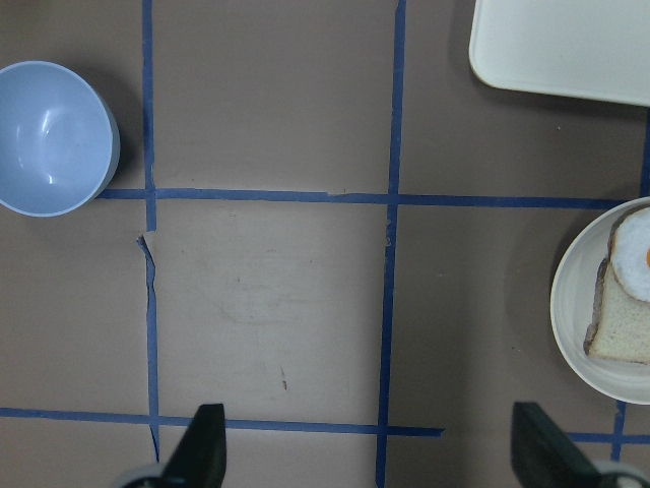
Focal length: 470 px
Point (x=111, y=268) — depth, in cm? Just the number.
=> 48
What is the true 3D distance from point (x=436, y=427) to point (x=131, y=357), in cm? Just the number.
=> 32
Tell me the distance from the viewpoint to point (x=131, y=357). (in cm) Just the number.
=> 49
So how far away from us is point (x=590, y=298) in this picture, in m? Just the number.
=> 0.46
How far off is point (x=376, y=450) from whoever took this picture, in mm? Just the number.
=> 493
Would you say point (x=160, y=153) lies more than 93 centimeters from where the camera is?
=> no
